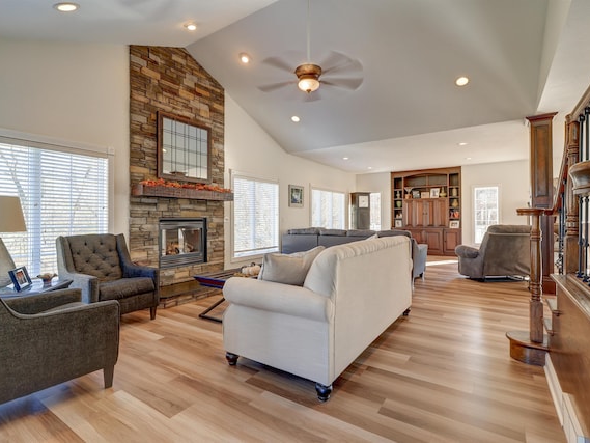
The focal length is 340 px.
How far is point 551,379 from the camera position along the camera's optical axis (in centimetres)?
223

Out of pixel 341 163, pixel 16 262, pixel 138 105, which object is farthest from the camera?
pixel 341 163

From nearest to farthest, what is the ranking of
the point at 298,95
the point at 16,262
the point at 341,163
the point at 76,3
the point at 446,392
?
1. the point at 446,392
2. the point at 76,3
3. the point at 16,262
4. the point at 298,95
5. the point at 341,163

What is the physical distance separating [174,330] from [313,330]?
187 cm

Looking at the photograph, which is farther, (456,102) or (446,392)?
(456,102)

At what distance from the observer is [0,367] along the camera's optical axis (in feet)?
5.98

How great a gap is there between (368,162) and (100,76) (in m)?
6.32

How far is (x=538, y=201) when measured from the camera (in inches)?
196

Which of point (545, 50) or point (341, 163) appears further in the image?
point (341, 163)

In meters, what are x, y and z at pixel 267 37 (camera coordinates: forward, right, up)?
(4.78, -0.40, 2.61)

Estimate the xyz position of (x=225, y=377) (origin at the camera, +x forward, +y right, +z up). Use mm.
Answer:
(2442, -503, -1130)

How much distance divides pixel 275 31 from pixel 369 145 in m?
3.13

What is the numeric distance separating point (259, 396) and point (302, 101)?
4.95 metres

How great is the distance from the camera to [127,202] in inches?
180

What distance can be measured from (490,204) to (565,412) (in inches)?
323

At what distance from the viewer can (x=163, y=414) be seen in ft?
6.61

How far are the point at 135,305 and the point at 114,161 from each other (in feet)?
6.60

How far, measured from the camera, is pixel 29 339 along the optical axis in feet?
6.28

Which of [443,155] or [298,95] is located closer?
[298,95]

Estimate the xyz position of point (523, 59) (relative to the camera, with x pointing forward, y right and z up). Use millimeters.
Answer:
(4119, 2809, 1990)

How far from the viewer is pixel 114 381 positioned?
240 centimetres

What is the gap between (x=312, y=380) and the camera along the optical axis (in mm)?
2181

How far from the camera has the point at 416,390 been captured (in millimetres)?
2228
